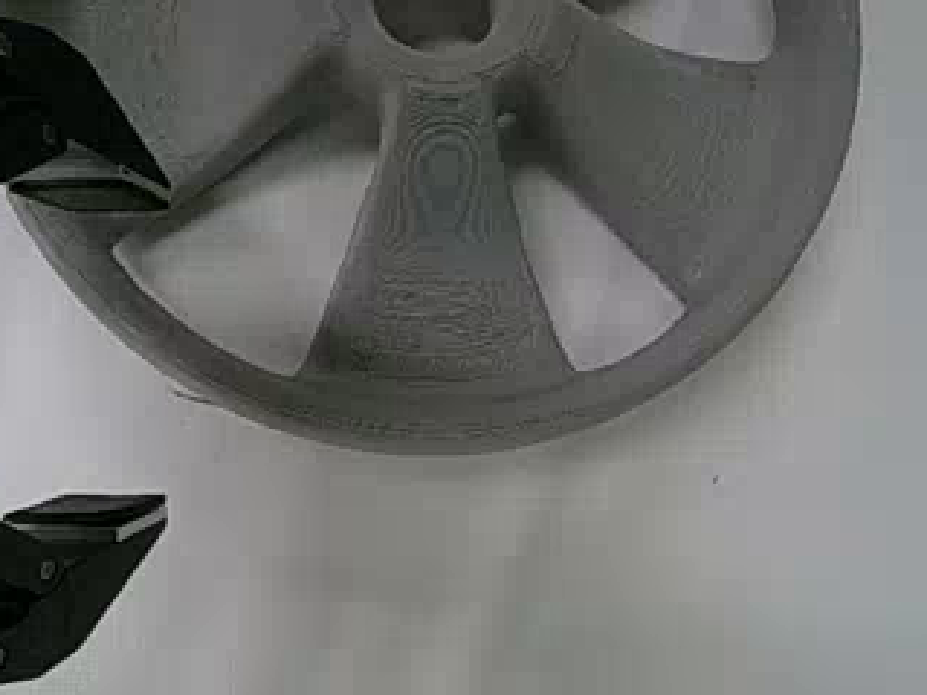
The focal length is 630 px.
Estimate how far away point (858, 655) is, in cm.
23.3
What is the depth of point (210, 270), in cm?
22.9
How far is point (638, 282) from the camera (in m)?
0.238
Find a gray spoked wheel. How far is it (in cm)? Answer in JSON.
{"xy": [696, 143], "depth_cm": 22.2}
